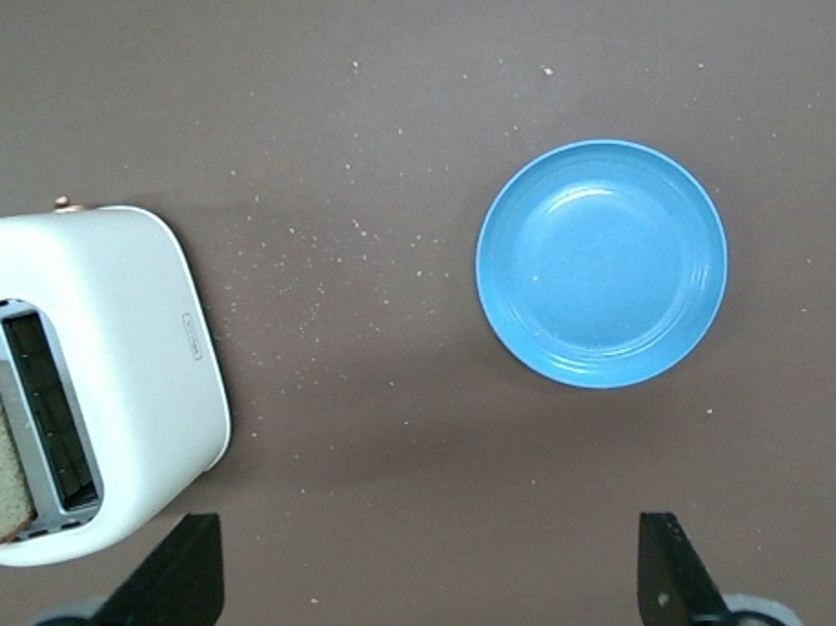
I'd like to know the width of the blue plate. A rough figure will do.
~197 millimetres
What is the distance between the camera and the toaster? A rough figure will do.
~432 millimetres
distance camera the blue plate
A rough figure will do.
~572 millimetres
